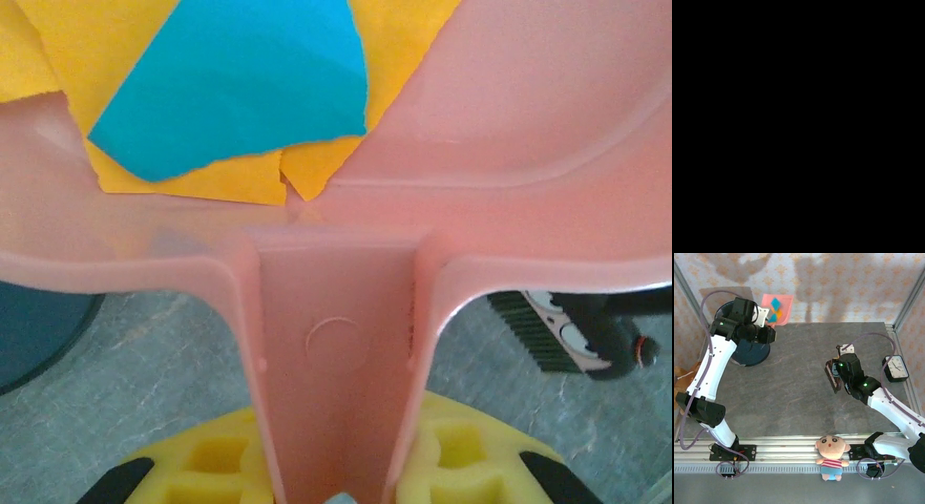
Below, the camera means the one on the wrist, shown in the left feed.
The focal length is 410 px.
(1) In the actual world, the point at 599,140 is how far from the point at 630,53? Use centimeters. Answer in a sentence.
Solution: Measured point to point, the point at 599,140 and the point at 630,53 are 1.5 cm apart.
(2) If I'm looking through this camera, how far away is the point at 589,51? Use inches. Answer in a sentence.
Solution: From the viewpoint of this photo, the point at 589,51 is 2.9 in away.
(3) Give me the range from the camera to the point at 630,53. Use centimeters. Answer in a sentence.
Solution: The z-distance from the camera to the point at 630,53 is 7.2 cm.
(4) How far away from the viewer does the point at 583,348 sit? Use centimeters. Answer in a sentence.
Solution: Looking through the camera, the point at 583,348 is about 35.1 cm away.
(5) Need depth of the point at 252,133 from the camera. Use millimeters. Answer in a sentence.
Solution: The point at 252,133 has a depth from the camera of 70 mm.
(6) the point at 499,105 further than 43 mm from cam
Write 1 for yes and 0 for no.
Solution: 1
